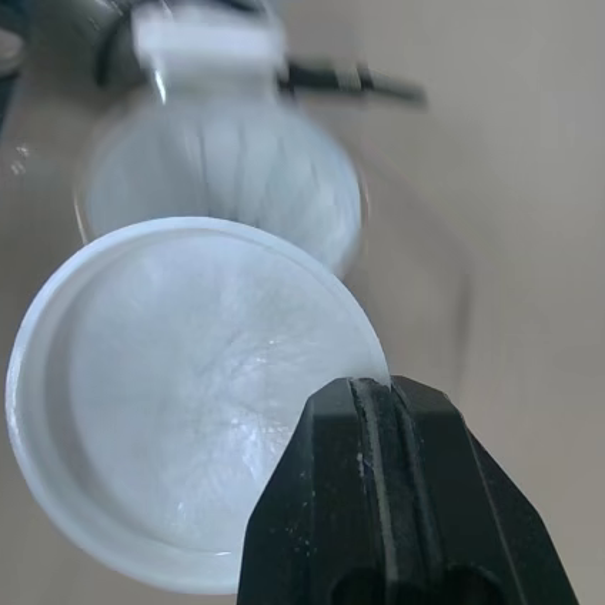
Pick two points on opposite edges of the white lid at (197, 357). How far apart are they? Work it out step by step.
Real size ≈ 6.5 cm
Opposite edges: (67, 535), (284, 241)
Size in pixels = √((284 - 67)² + (535 - 241)²) = 365 px
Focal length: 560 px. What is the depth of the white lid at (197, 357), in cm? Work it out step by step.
Depth = focal length · real size / size in pixels = 560 · 6.5 / 365 = 10.0 cm
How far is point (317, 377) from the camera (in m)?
0.109
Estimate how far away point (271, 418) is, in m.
0.111
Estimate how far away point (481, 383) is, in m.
0.291
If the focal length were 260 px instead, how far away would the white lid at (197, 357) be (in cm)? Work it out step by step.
Depth = focal length · real size / size in pixels = 260 · 6.5 / 365 = 4.6 cm
